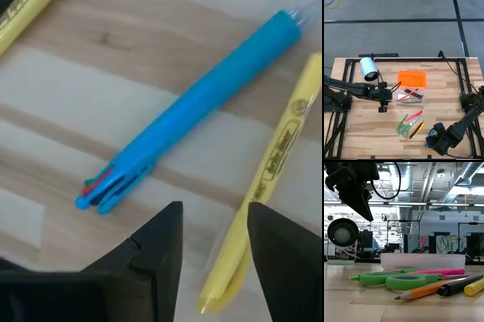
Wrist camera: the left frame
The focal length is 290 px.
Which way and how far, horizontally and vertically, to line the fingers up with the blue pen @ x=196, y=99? left 0.7cm, then up 3.8cm
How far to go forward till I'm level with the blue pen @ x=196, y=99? 2.6cm
